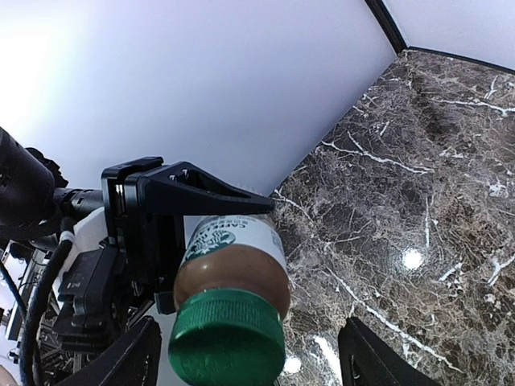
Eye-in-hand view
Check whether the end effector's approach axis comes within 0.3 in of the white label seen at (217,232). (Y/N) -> N
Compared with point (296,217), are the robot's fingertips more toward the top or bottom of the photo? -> bottom
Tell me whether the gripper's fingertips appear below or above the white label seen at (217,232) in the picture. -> below
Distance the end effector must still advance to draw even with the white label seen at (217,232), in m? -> 0.051 m
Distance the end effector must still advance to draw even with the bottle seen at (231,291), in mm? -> 9 mm
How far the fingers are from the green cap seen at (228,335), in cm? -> 1.6 cm
